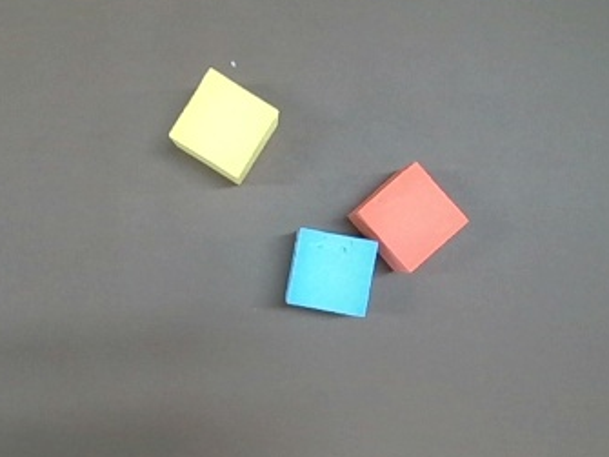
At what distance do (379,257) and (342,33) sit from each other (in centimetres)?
18.8

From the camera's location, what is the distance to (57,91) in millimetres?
587

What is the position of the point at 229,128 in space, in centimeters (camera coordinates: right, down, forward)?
(-5.7, -7.4, 53.4)

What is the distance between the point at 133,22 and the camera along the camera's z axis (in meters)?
0.59

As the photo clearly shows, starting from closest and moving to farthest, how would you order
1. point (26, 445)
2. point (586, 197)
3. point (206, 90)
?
point (206, 90) < point (26, 445) < point (586, 197)

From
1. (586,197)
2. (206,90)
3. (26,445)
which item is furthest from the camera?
(586,197)

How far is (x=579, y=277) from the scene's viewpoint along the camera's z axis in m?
0.61

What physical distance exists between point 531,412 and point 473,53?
304 millimetres

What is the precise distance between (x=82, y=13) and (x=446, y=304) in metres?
0.39

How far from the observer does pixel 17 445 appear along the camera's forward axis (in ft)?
1.88

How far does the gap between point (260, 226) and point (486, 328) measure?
0.683ft

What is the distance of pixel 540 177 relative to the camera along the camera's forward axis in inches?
23.98

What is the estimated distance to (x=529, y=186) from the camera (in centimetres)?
60.8

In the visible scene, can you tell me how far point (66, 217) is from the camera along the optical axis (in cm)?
58.3

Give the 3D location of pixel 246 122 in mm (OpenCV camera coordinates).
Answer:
(-44, -78, 535)

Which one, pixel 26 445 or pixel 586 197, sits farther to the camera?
pixel 586 197

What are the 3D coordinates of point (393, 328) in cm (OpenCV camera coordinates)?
(7.4, 8.5, 59.7)

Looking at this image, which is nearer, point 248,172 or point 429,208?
point 429,208

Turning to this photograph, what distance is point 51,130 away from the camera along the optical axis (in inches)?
23.05

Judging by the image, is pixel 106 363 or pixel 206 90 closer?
pixel 206 90

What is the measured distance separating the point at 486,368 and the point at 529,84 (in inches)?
9.40

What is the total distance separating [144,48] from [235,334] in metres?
0.25

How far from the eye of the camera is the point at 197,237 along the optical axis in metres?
0.59
